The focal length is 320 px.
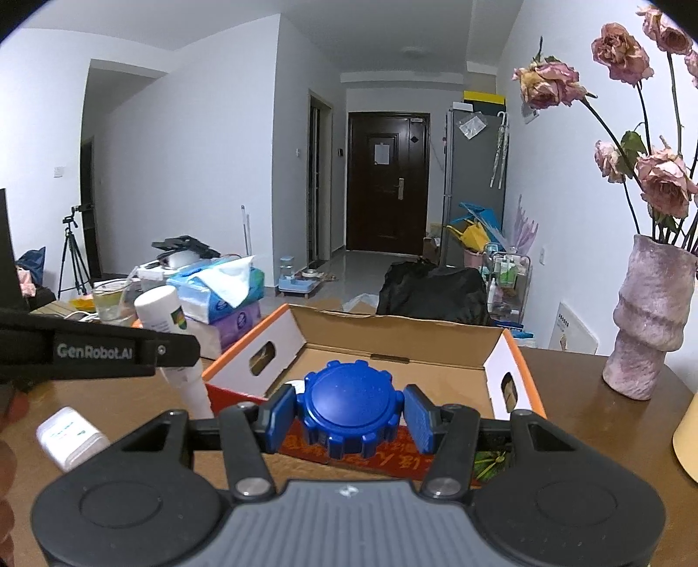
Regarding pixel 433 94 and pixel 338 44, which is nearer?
pixel 338 44

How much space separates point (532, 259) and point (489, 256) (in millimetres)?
287

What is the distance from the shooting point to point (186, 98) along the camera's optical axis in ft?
7.699

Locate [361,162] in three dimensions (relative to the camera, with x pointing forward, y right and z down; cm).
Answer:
(431.3, 17.2, -218.9)

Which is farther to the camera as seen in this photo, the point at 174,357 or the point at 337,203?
the point at 337,203

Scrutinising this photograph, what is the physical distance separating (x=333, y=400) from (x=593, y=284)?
4.016 ft

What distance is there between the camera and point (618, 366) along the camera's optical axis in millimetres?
368

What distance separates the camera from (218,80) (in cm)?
223.1

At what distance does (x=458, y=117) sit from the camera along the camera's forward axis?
2.350 metres

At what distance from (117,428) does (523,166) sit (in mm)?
2520

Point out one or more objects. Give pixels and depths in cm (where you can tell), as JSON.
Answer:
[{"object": "small white case", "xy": [70, 434]}, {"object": "blue ridged cap", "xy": [353, 405], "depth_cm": 13.1}]

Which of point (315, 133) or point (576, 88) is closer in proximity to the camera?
point (576, 88)

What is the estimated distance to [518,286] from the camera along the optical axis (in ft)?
5.896

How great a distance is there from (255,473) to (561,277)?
157.8 cm

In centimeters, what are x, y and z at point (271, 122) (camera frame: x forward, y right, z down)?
(231.7, -65.4, -160.8)

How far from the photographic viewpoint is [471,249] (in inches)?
95.20

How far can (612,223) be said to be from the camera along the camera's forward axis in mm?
802

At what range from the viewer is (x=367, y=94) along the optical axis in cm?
387.1
